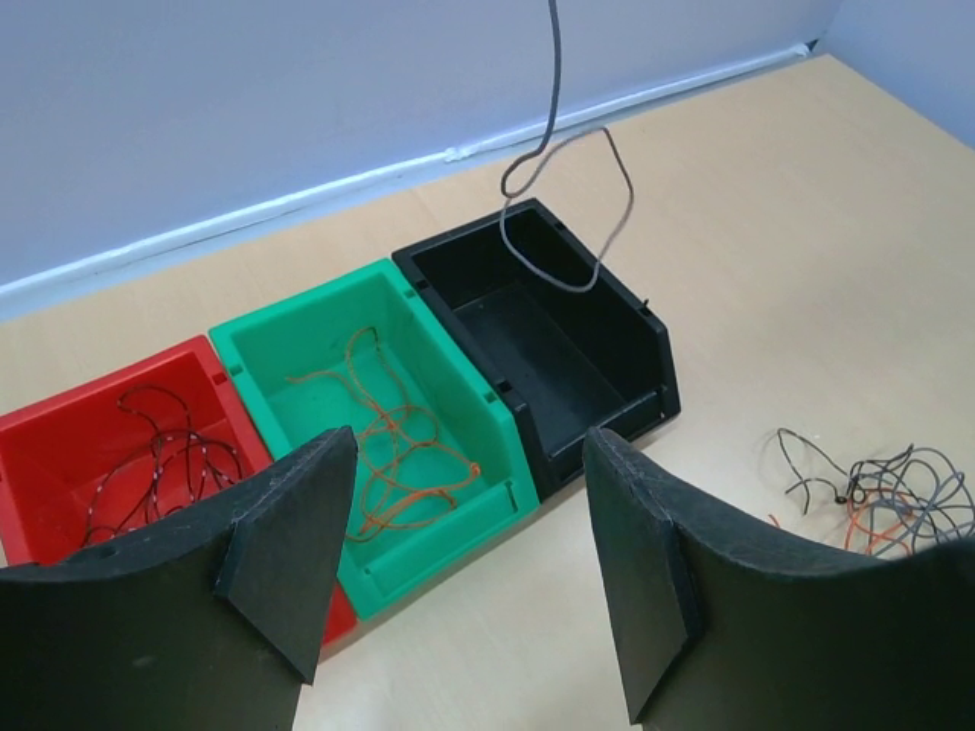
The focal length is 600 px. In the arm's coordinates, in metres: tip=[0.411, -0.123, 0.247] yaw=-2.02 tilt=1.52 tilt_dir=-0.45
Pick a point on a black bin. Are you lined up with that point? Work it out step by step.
Black bin: at (561, 366)
Spot straight below the gripper: (452, 643)
Offset right in the picture ≈ 0.073 m
Offset up in the picture ≈ 0.192 m
Picture right, in the arm's axes = (cos(yaw), sin(yaw)) = (cos(-2.02), sin(-2.02)) = (-0.434, -0.901)
Picture up, in the arm's axes = (-sin(yaw), cos(yaw)) = (0.901, -0.434)
Move = offset right × picture right + offset up × picture up = 0.073 × (-0.434, -0.901) + 0.192 × (0.901, -0.434) = (0.141, -0.149) m
Goal = tip + move = (0.411, -0.123) + (0.141, -0.149) = (0.552, -0.272) m
Distance to move = √(0.141² + (-0.149)²) = 0.205 m
Lined up (within 0.02 m)? 0.205 ≥ 0.02, so no
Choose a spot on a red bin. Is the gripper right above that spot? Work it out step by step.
Red bin: at (115, 376)
Spot straight below the gripper: (452, 643)
Offset right in the picture ≈ -0.189 m
Offset up in the picture ≈ 0.114 m
Picture right, in the arm's axes = (cos(yaw), sin(yaw)) = (cos(-2.02), sin(-2.02)) = (-0.434, -0.901)
Picture up, in the arm's axes = (-sin(yaw), cos(yaw)) = (0.901, -0.434)
Move = offset right × picture right + offset up × picture up = -0.189 × (-0.434, -0.901) + 0.114 × (0.901, -0.434) = (0.185, 0.121) m
Goal = tip + move = (0.411, -0.123) + (0.185, 0.121) = (0.596, -0.002) m
Distance to move = √(0.185² + 0.121²) = 0.221 m
Lined up (within 0.02 m)? 0.221 ≥ 0.02, so no
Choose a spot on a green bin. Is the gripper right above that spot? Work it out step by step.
Green bin: at (308, 299)
Spot straight below the gripper: (452, 643)
Offset right in the picture ≈ -0.096 m
Offset up in the picture ≈ 0.177 m
Picture right, in the arm's axes = (cos(yaw), sin(yaw)) = (cos(-2.02), sin(-2.02)) = (-0.434, -0.901)
Picture up, in the arm's axes = (-sin(yaw), cos(yaw)) = (0.901, -0.434)
Move = offset right × picture right + offset up × picture up = -0.096 × (-0.434, -0.901) + 0.177 × (0.901, -0.434) = (0.201, 0.010) m
Goal = tip + move = (0.411, -0.123) + (0.201, 0.010) = (0.612, -0.113) m
Distance to move = √(0.201² + 0.010²) = 0.201 m
Lined up (within 0.02 m)? 0.201 ≥ 0.02, so no
